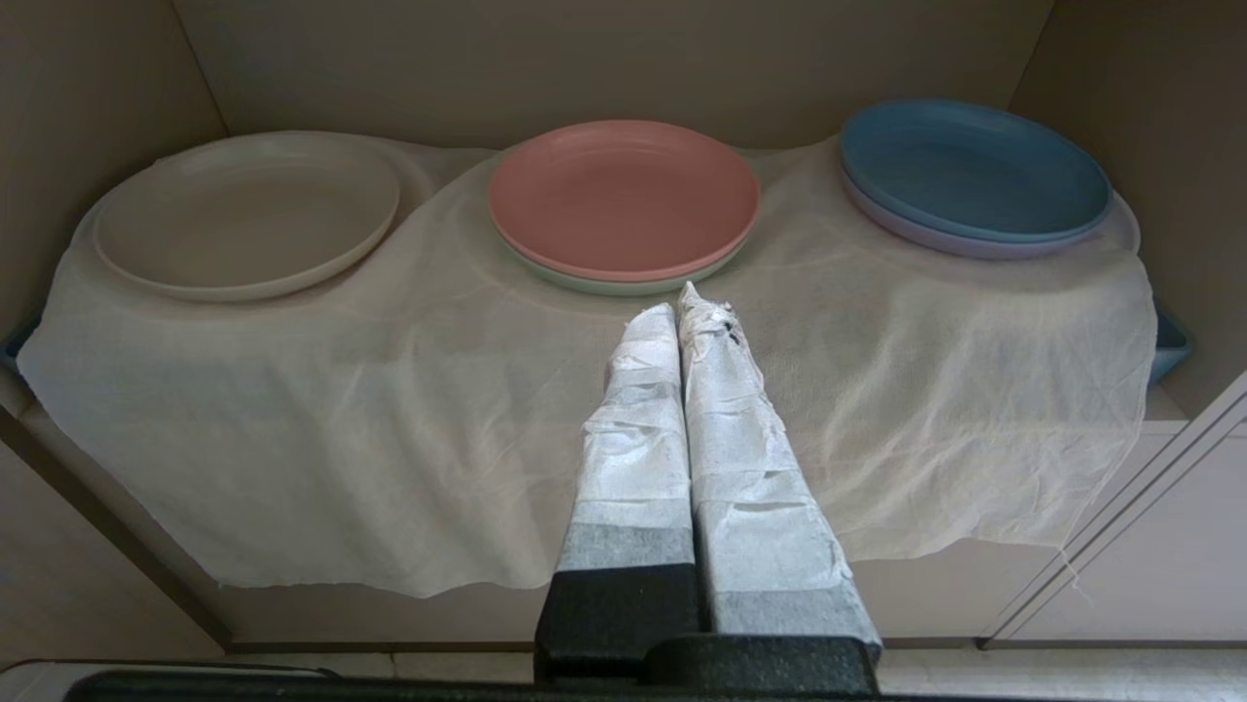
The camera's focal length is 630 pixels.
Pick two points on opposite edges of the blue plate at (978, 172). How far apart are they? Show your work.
True size ≈ 19.5 cm
Edges: (840, 145), (1109, 199)
Size in the image = √((1109 − 840)² + (199 − 145)²) = 274 px
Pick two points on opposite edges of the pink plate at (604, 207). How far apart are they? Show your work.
True size ≈ 18.6 cm
Edges: (489, 207), (758, 207)
Size in the image = 758 − 489 = 269 px
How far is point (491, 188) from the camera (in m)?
0.45
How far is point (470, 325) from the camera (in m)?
0.41
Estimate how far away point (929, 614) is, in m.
0.66
